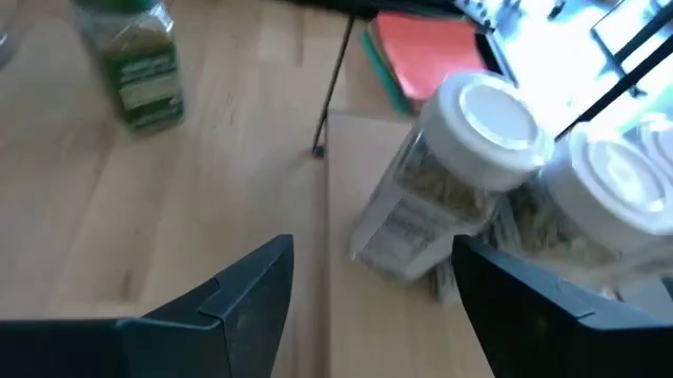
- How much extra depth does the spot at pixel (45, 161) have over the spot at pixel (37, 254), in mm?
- Approx. 29 millimetres.
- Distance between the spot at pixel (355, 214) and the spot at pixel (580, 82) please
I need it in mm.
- Approx. 2630 millimetres.
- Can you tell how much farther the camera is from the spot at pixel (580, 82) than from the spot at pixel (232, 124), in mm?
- Approx. 1931 millimetres.
